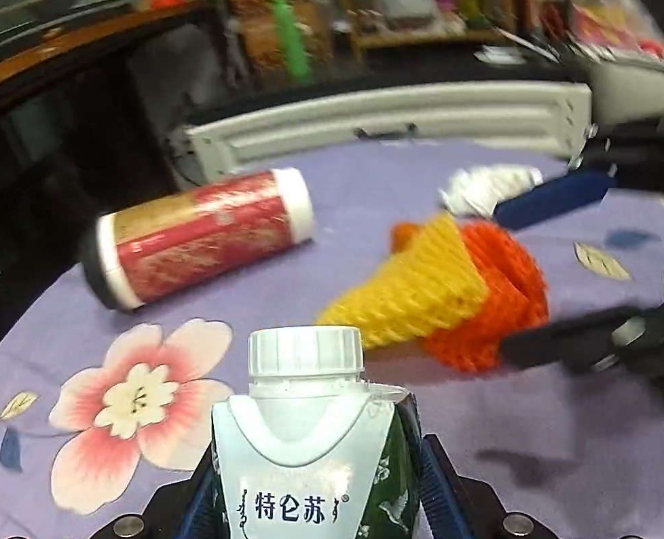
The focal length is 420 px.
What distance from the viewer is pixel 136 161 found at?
126.1cm

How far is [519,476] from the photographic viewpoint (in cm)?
16.2

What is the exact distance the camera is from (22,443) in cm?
23.6

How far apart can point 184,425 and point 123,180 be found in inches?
51.44

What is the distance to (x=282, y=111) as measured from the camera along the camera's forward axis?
753 millimetres

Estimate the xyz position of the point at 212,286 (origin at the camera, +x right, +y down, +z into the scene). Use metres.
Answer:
(-0.098, 0.013, 0.331)

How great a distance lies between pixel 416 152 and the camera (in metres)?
0.453

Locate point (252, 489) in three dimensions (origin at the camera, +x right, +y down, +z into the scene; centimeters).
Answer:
(-1.7, 4.7, 7.9)

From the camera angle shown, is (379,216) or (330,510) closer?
(330,510)

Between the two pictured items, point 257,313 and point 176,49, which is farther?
point 176,49

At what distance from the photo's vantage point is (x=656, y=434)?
155mm

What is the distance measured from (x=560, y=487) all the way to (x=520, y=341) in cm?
8.8

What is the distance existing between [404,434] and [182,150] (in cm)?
138.3

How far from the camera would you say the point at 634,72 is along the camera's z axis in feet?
1.739

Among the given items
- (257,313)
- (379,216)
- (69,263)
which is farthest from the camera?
(69,263)

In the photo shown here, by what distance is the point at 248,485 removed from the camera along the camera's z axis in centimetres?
8.0

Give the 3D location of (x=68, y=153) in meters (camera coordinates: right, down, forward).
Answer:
(-0.905, -0.445, 1.214)

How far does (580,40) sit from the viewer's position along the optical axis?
635 mm

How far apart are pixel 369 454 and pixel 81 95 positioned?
1457 millimetres

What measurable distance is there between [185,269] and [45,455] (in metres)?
0.177

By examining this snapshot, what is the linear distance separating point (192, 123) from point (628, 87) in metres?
0.844

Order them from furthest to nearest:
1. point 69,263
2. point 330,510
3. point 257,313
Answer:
1. point 69,263
2. point 257,313
3. point 330,510

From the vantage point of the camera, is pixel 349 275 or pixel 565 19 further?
pixel 565 19
